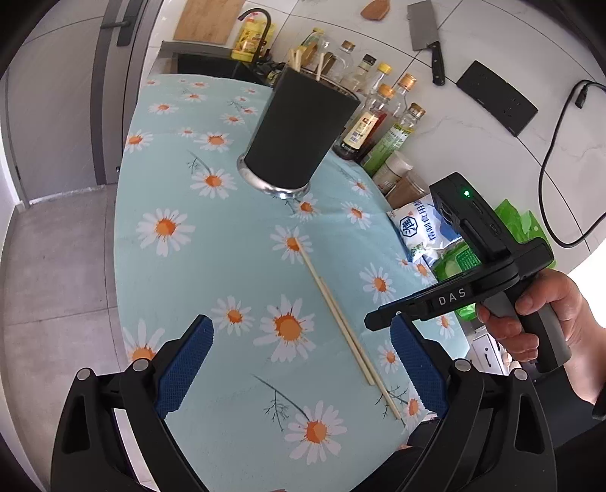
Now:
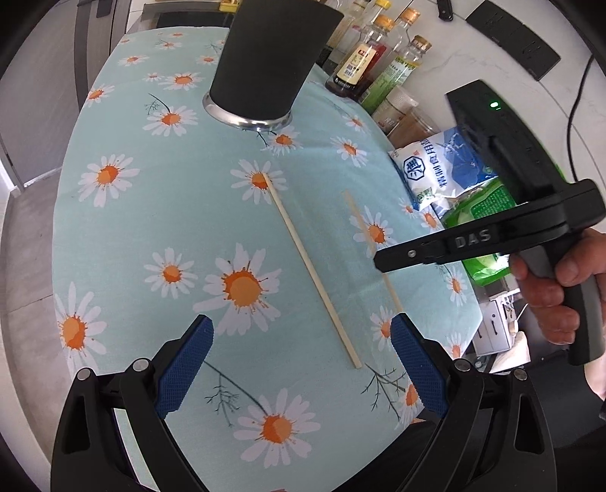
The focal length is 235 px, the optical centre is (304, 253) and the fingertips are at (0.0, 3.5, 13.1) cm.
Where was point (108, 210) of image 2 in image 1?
[171, 259]
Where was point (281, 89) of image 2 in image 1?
[304, 165]
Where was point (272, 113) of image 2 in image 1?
[297, 184]
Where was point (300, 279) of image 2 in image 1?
[328, 321]
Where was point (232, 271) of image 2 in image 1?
[280, 315]
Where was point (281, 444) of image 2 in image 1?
[319, 444]
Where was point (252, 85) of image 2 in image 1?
[284, 161]
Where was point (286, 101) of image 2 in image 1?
[307, 174]
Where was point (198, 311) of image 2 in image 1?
[257, 344]
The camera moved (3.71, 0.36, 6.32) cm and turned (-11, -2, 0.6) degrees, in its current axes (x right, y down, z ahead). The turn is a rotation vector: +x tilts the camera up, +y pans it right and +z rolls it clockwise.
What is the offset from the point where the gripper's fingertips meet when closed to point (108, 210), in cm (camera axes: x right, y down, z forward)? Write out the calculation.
In image 1: (171, 259)
Lens distortion: too large to triangulate
Depth ~ 13.4 cm
Right of the camera ~ -15.5 cm
Down from the camera ~ -3.4 cm
From the fingertips = (right, down, depth) - fingertips = (-15.5, -3.4, 13.4) - (0.0, 3.5, 13.1) = (-15.5, -6.9, 0.3) cm
Would closing now pinch that exact spot? no
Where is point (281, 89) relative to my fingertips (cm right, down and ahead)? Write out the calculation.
In image 1: (304, 165)
Lens distortion: too large to triangulate
Depth ~ 20.6 cm
Right of the camera ~ -2.4 cm
Down from the camera ~ -17.5 cm
From the fingertips = (right, down, depth) - fingertips = (-2.4, -17.5, 20.6) - (0.0, 3.5, 13.1) = (-2.4, -21.0, 7.5) cm
Would closing now pinch that exact spot? no
